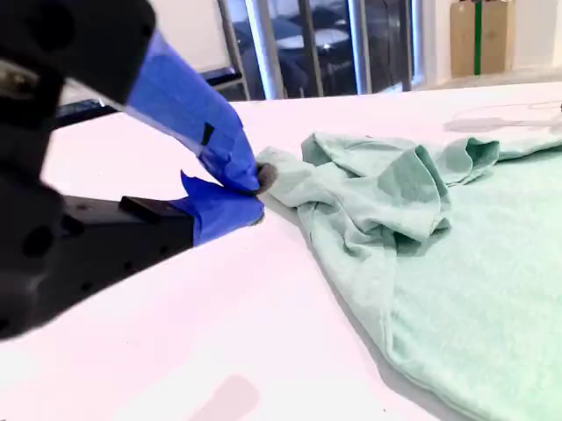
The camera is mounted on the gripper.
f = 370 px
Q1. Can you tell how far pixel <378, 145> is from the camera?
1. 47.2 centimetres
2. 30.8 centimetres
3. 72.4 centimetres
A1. 2.

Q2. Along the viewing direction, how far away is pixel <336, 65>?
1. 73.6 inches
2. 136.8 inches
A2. 1.

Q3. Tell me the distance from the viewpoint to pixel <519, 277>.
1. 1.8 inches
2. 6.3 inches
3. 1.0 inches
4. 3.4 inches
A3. 2.

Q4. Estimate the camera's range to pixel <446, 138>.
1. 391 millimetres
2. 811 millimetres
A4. 1.

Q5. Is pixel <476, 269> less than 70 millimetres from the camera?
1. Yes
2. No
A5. 2.

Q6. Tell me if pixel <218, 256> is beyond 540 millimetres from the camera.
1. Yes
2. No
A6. 2.

